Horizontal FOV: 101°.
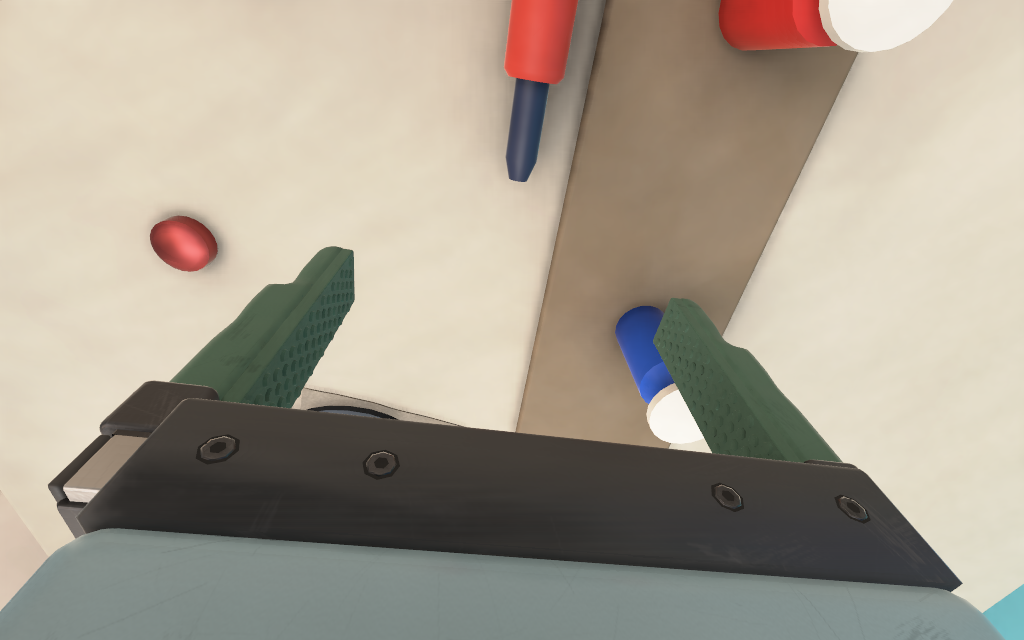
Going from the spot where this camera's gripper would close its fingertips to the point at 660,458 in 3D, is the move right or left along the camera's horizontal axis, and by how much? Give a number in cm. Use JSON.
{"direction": "right", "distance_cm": 2.3}

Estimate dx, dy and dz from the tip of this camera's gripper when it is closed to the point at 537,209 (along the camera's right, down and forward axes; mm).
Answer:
(14, -58, 101)

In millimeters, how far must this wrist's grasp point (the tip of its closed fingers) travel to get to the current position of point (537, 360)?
155

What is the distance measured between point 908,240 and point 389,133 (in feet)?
1.065

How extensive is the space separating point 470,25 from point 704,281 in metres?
0.197

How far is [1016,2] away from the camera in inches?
8.16

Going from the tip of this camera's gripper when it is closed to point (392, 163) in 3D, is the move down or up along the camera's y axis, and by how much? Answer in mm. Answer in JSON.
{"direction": "up", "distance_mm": 80}

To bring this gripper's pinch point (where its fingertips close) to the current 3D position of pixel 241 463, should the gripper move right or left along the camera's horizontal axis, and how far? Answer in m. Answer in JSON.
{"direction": "left", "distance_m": 0.035}

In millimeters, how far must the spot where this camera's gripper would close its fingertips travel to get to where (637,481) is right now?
97

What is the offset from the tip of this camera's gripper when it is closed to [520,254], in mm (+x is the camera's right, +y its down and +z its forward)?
(5, -34, 116)

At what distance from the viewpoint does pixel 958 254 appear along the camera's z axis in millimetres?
276

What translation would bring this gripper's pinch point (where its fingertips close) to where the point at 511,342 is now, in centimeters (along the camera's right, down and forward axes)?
(-0.1, 2.4, 15.0)

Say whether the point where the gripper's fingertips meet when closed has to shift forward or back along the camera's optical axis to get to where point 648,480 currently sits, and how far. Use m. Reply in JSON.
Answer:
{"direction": "back", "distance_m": 0.089}

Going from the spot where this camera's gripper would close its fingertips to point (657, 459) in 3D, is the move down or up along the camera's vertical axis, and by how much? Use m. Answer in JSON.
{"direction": "down", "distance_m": 0.030}

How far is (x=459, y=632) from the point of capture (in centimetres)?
4.2

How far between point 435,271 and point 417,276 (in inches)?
0.49

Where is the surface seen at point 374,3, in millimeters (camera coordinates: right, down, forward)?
(-65, -149, 201)

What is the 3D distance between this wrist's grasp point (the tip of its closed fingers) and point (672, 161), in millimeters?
143

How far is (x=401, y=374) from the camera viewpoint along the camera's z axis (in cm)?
31.5

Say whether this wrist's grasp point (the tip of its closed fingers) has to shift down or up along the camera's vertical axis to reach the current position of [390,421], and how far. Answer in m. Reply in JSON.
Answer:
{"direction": "down", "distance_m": 0.023}
